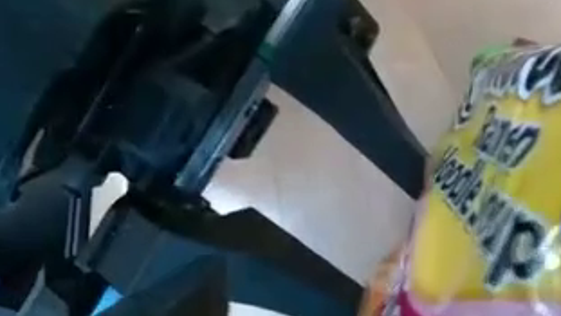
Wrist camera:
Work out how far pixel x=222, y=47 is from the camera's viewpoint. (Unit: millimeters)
157
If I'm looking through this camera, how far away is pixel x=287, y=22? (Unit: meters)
0.146
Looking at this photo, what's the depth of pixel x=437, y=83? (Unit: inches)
8.2
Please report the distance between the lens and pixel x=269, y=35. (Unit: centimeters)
15.1
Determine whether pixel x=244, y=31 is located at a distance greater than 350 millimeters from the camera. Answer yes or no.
no
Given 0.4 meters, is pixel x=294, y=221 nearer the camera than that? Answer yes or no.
yes
